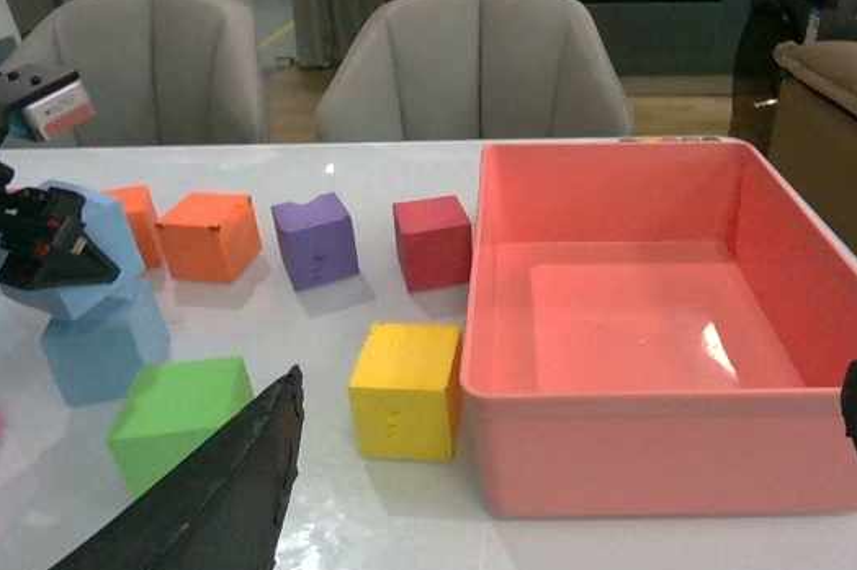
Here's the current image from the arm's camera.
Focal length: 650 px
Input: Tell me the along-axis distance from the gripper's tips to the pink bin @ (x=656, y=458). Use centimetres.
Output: 16.3
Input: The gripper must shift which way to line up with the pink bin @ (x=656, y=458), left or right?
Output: right
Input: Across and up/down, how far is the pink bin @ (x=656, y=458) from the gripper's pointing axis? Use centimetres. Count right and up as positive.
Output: 7.8, -20.4
